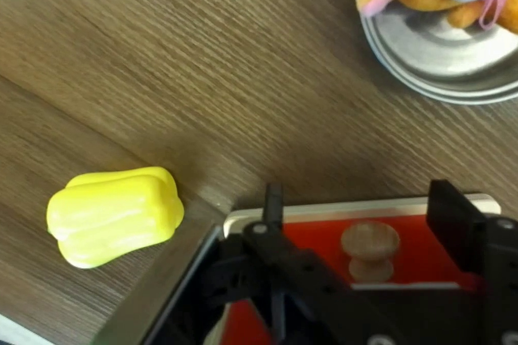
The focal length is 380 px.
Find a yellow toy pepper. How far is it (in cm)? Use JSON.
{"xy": [115, 215], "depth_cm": 18.6}
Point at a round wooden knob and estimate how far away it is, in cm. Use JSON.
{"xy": [370, 241], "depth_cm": 17.5}
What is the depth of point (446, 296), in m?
0.093
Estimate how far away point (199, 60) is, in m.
0.197
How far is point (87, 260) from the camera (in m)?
0.192
